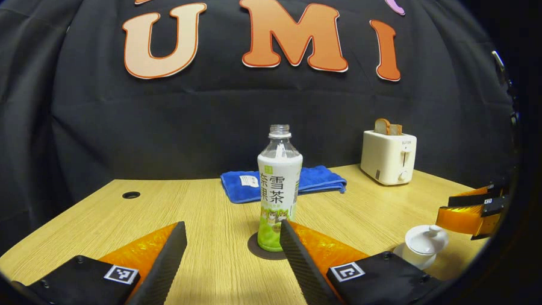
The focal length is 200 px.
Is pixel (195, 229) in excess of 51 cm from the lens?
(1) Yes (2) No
(2) No
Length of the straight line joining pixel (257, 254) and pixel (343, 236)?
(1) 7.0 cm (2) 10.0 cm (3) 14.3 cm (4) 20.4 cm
(3) 14.3 cm
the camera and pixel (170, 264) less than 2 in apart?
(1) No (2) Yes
(1) No
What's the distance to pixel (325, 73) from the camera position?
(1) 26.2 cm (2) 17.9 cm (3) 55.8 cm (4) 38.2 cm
(3) 55.8 cm
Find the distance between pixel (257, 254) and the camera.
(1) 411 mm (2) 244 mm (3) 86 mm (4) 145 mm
(2) 244 mm
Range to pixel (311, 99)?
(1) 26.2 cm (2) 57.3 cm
(2) 57.3 cm
